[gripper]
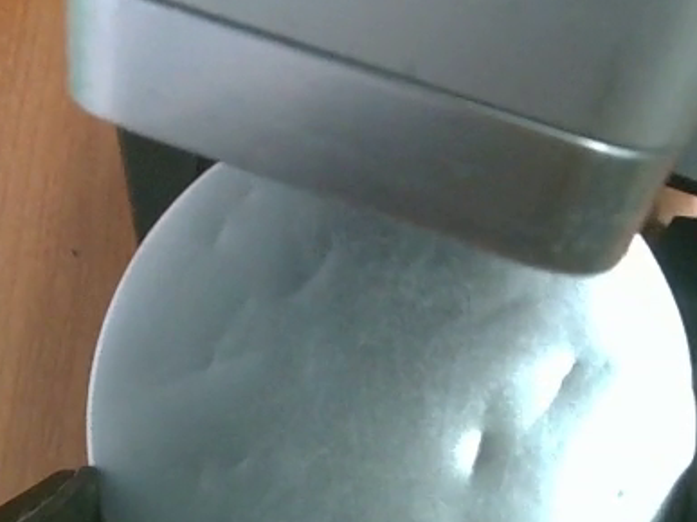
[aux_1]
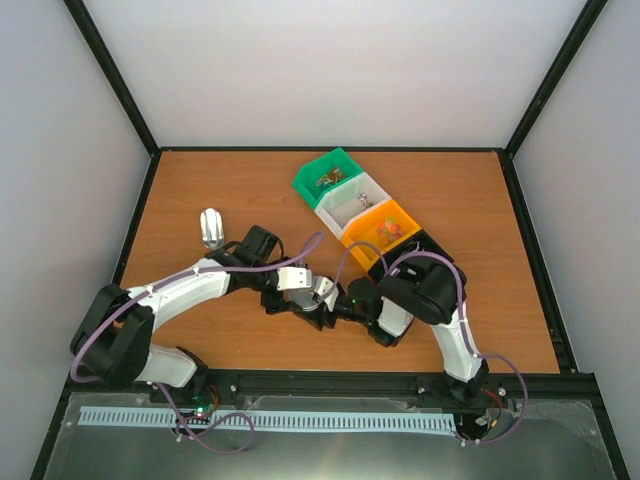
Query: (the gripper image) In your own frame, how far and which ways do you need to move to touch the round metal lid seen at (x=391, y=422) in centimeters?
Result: 0.0 centimeters right; 1.4 centimeters up; 0.2 centimeters forward
